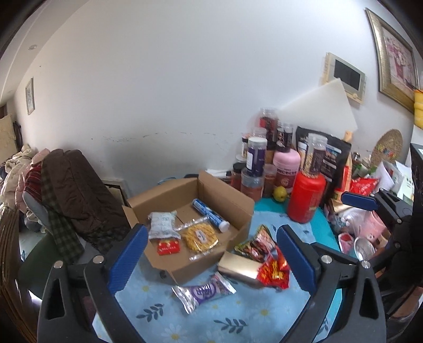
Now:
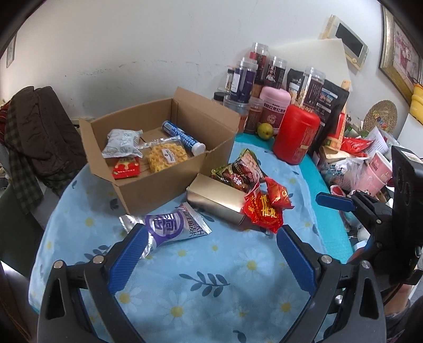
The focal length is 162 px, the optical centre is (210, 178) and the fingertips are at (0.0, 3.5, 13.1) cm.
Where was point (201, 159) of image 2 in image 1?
[226, 242]
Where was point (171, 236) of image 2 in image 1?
[208, 298]
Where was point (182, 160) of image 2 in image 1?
[212, 239]
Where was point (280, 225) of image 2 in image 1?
[287, 283]
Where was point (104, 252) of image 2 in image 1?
[160, 308]
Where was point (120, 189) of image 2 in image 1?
[172, 272]
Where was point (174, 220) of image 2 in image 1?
[210, 289]
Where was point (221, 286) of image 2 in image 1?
[241, 326]
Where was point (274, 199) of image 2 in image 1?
[282, 265]
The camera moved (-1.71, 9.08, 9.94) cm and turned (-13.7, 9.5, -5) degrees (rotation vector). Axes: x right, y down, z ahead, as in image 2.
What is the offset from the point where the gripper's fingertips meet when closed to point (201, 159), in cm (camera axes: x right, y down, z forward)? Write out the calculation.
Match in image 1: (226, 242)
Lens distortion: too large to triangulate
Estimated depth ≈ 25.7 cm
Right of the camera = (x - centre x) * depth / focal length = (201 - 210) * 25.7 / 162 = -1.4 cm
Down from the camera = (y - centre y) * depth / focal length = (159 - 178) * 25.7 / 162 = -3.0 cm
Offset = (right, down, depth) - fingertips = (-1.4, -3.0, 25.7) - (0.0, 3.5, 13.1) = (-1.4, -6.5, 12.6) cm
Between the fingers? no
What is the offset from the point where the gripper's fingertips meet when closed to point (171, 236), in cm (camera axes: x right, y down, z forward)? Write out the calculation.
Match in image 1: (208, 298)
Lens distortion: too large to triangulate
Estimated depth ≈ 19.7 cm
Right of the camera ≈ -5.1 cm
Down from the camera ≈ 7.6 cm
Offset = (right, down, depth) - fingertips = (-5.1, 7.6, 19.7) - (0.0, 3.5, 13.1) = (-5.1, 4.1, 6.6) cm
Between the fingers? no
